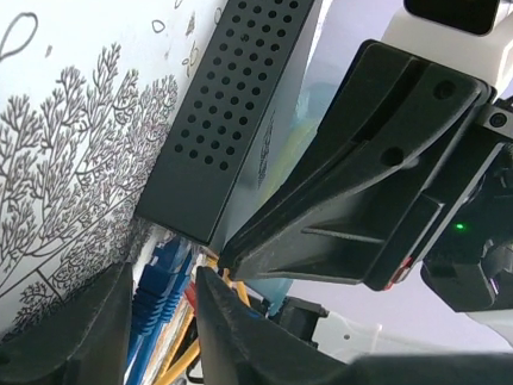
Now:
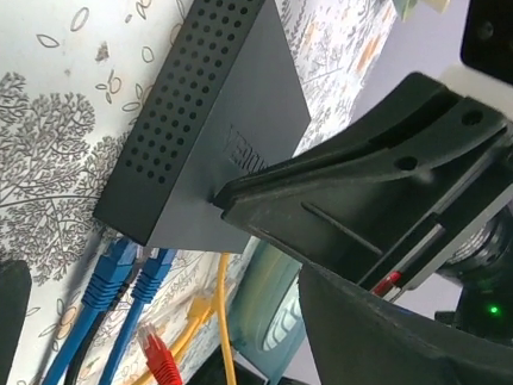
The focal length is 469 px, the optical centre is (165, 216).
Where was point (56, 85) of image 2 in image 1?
[157, 71]
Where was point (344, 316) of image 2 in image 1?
on the gripper
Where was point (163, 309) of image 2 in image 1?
hidden
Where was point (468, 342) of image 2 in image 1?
on the gripper
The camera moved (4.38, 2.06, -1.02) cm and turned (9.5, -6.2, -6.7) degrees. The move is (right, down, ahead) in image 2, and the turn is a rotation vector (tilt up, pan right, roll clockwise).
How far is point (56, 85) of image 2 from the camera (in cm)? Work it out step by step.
In image 1: (157, 71)
Lens distortion: small
Corrected for the turn = (157, 71) rotated by (-9.5, 6.2, 6.7) degrees = (219, 155)
Parallax in x = 219 − 56 = 163 px
Pixels from centre = 219 − 165 = 54 px
Depth = (focal length × move right − pixels from centre × move ahead) ÷ parallax = (469 × 4.38 − 54 × (-1.02)) ÷ 163 = (2054.22 − (-55.08)) ÷ 163 = 2109.3 ÷ 163 = 12.9 cm
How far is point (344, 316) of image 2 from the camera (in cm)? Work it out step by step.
In image 1: it moves with the camera, so can't triangulate
Depth ≈ 10.8 cm
